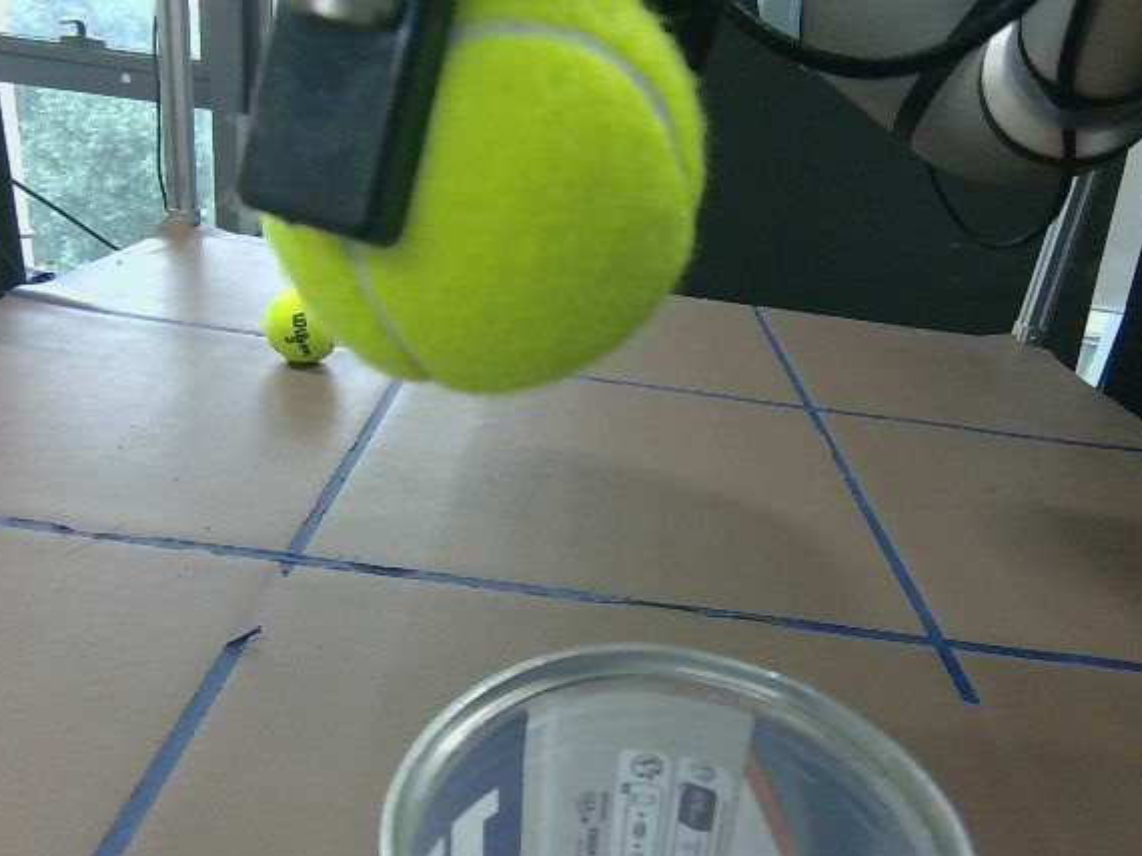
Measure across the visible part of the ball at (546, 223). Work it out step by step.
Real span ≈ 4.1 cm
Endpoints: (429, 119), (650, 316)
Apparent span = √((650 − 429)² + (316 − 119)²) = 296 px
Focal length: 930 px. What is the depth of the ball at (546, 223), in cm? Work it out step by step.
Depth = focal length × real span ÷ apparent span = 930 × 4.1 ÷ 296 = 12.9 cm
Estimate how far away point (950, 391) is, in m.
1.05
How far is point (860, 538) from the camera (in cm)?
68.9
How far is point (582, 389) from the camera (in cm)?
90.2
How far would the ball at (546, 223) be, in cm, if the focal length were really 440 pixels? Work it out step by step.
Depth = focal length × real span ÷ apparent span = 440 × 4.1 ÷ 296 = 6.1 cm
